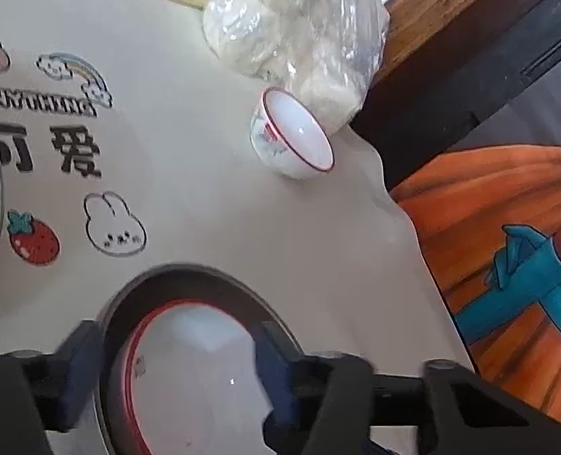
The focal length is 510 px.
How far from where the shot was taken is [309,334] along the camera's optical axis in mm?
361

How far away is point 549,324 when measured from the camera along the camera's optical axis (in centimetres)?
76.9

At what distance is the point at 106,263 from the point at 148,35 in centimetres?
24.5

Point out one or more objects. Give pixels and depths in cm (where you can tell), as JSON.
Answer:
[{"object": "white tablecloth", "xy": [242, 218], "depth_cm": 37.0}, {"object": "steel bowl", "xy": [209, 279]}]

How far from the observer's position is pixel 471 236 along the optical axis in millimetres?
837

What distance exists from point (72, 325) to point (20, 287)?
0.099ft

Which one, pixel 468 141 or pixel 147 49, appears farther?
pixel 468 141

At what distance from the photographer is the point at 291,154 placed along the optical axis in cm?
41.3

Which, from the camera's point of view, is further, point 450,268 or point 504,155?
point 450,268

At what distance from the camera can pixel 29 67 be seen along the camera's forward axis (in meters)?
0.28

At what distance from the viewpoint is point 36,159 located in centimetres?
25.1

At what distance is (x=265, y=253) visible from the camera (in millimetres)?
370

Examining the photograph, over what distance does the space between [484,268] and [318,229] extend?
498 mm

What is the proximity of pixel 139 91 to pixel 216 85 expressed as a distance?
0.11 metres

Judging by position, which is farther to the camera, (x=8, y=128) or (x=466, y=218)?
(x=466, y=218)

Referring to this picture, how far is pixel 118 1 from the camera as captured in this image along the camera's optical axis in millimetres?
401

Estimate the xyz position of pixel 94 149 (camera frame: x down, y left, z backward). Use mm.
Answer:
(-47, 111, -290)

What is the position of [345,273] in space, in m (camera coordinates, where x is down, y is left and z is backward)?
(0.040, -0.057, -0.445)
